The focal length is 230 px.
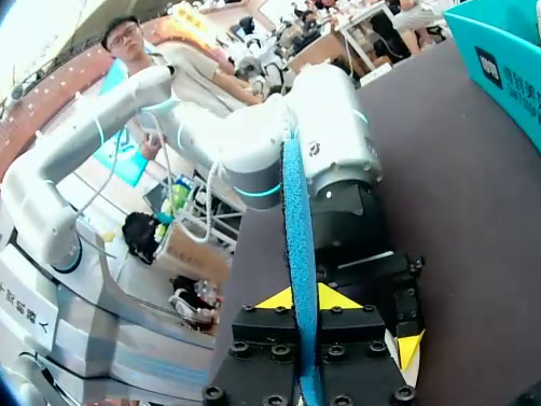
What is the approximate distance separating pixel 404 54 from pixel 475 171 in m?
2.291

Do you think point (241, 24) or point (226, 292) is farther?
point (241, 24)

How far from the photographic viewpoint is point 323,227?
0.628 ft

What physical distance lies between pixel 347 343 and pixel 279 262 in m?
0.352

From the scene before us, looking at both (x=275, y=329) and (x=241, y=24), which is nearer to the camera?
(x=275, y=329)

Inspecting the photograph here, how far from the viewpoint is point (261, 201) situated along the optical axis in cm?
36.0

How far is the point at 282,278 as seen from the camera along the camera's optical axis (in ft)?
1.257

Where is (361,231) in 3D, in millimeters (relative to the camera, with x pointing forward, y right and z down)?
(182, 77, 24)

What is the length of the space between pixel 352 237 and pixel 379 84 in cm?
49.0

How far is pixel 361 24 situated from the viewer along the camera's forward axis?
1.659m

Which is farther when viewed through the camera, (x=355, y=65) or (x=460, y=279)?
(x=355, y=65)

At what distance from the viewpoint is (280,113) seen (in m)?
0.280

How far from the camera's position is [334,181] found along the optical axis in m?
0.217

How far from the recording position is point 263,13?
4.891m

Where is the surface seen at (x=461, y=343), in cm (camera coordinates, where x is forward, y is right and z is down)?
(12.4, 17.1, 13.6)

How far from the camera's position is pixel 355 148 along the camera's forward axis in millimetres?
216

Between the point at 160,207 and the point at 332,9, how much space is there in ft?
9.282

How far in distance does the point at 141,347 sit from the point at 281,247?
57.1 centimetres

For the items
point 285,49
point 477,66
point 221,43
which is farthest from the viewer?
point 221,43

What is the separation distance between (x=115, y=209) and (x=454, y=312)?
2.804 metres

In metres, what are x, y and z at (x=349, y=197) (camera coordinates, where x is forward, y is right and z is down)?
(0.199, 0.072, -0.005)

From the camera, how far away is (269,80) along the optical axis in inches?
108.27

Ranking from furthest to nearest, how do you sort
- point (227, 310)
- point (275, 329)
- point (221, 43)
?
point (221, 43)
point (227, 310)
point (275, 329)
